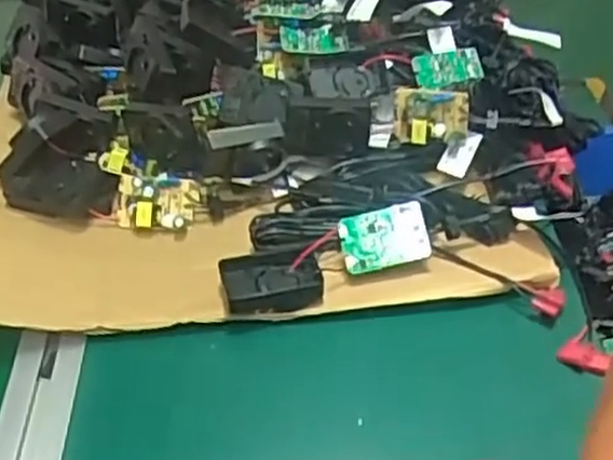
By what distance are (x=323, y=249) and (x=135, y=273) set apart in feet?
0.40

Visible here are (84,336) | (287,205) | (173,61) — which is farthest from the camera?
(173,61)

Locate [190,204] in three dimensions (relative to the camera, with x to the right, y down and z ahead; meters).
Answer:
(-0.079, -0.017, 0.550)

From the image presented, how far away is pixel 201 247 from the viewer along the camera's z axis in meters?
0.54

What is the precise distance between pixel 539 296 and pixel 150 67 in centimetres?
31.0

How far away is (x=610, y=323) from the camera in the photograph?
1156mm

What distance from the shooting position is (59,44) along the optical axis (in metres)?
0.65

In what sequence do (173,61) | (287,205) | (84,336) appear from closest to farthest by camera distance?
1. (84,336)
2. (287,205)
3. (173,61)

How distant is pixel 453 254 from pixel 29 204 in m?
0.28

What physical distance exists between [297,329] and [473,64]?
24.3 centimetres

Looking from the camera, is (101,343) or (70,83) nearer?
(101,343)

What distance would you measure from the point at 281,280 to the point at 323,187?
0.08 metres

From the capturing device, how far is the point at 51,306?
18.88 inches

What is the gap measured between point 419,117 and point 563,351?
189 millimetres

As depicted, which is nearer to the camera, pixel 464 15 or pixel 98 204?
pixel 98 204

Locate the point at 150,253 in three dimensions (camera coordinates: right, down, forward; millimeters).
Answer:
(-103, 15, 535)

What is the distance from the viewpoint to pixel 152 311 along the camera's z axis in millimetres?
491

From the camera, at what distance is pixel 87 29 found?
658mm

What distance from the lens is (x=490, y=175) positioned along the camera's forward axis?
21.21 inches

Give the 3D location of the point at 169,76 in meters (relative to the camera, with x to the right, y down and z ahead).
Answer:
(-0.097, -0.110, 0.578)

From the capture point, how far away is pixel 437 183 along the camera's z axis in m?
0.56

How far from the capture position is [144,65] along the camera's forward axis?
1.904ft
